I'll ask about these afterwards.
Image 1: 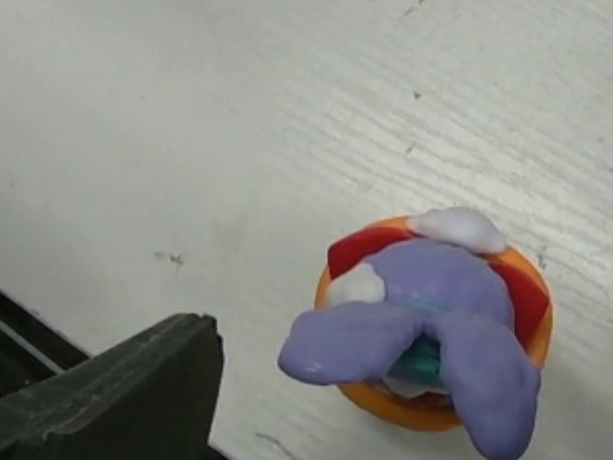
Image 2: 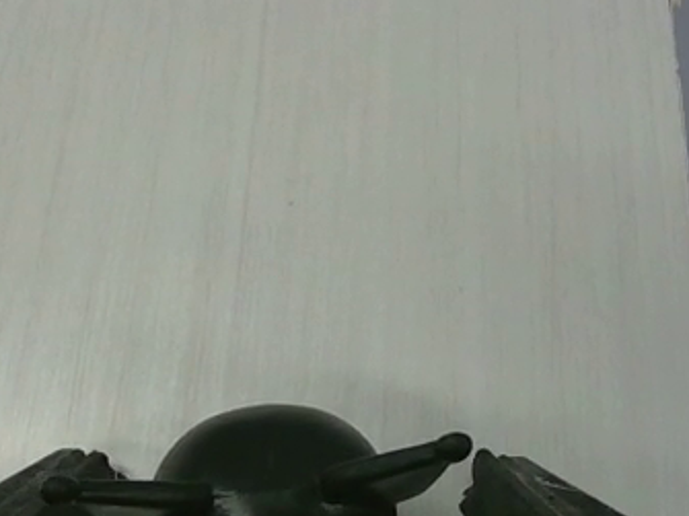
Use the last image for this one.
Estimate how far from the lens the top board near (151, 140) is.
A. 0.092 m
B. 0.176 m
B.

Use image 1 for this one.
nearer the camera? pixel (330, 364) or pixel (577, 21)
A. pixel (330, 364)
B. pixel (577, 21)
A.

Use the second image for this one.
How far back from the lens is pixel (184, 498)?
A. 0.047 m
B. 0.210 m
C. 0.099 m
C.

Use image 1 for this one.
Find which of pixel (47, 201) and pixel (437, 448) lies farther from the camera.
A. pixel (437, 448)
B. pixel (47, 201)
B.

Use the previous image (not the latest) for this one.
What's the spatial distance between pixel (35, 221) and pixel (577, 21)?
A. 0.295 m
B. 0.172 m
B.

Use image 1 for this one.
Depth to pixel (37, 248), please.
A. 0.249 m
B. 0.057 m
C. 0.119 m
A.

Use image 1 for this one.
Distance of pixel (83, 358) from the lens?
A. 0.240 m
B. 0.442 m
A.

